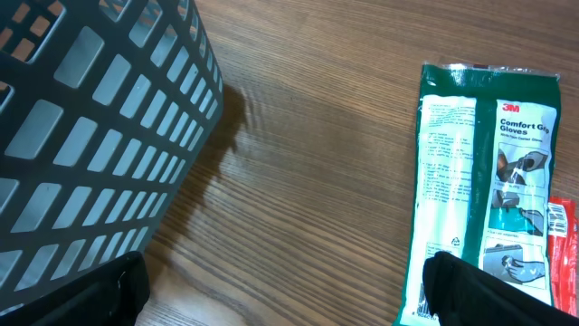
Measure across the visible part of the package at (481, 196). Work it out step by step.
True span ≈ 12.6 cm
Endpoints: (414, 193), (547, 199)
Span in pixels = √((547 − 414)² + (199 − 193)²) = 133 px
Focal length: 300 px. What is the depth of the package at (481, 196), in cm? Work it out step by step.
Depth = focal length × true span / span in pixels = 300 × 12.6 / 133 = 28.4 cm
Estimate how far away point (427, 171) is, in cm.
29.7
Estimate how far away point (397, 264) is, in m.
0.299
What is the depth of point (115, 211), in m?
0.209
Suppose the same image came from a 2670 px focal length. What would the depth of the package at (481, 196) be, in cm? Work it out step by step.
Depth = focal length × true span / span in pixels = 2670 × 12.6 / 133 = 252.9 cm
